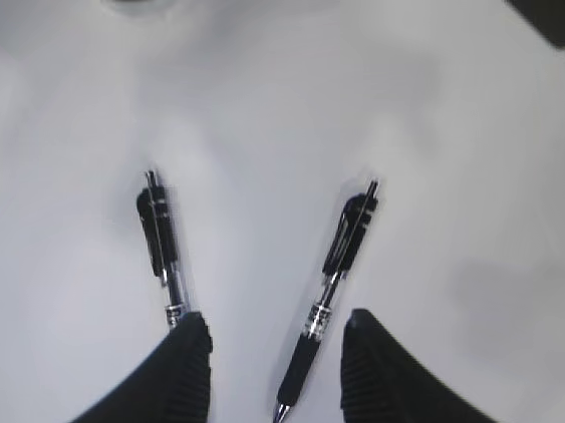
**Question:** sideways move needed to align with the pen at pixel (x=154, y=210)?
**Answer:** Roughly 61 millimetres to the left.

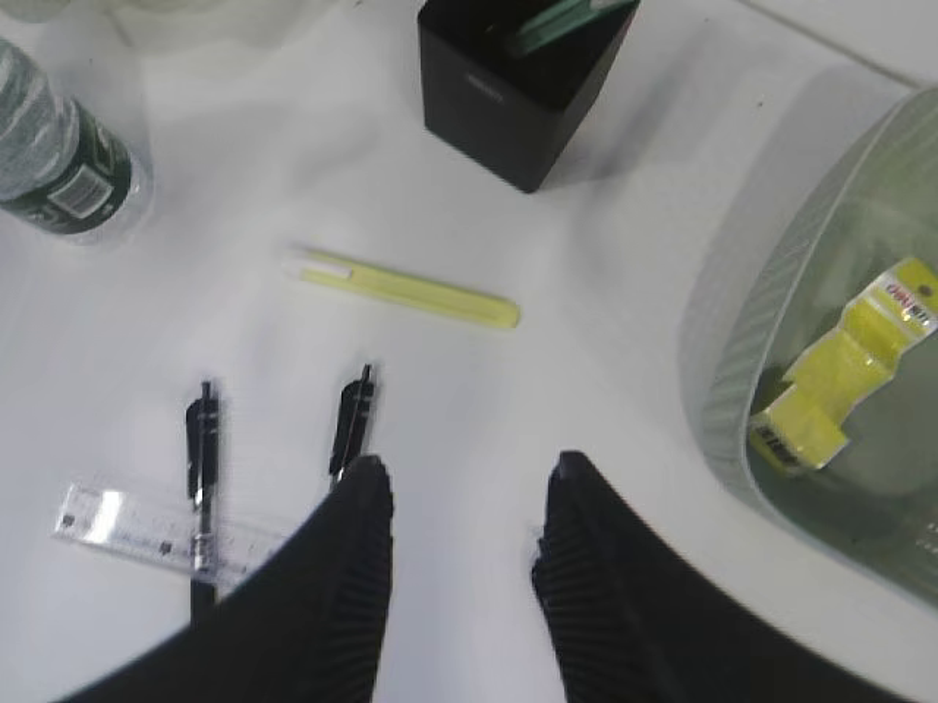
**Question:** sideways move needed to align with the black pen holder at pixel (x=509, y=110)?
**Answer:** Roughly 24 millimetres to the right.

